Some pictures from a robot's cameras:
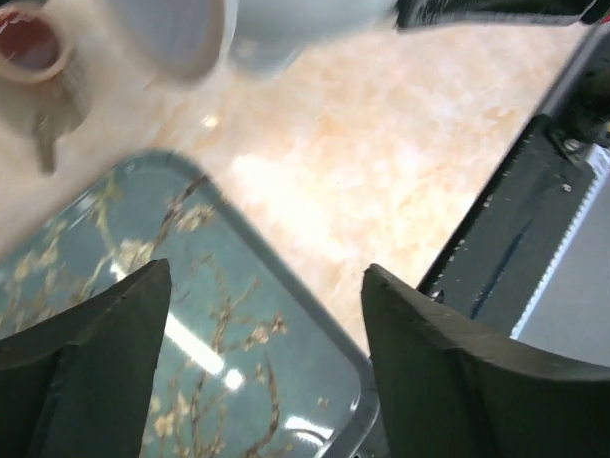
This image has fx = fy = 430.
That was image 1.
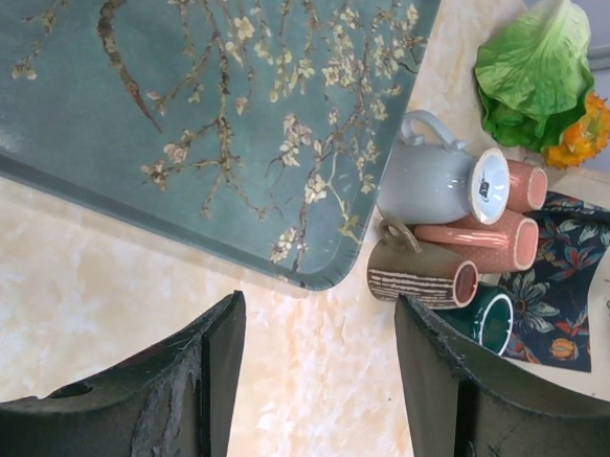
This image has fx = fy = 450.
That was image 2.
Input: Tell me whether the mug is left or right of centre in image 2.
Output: right
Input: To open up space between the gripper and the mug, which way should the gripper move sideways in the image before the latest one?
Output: right
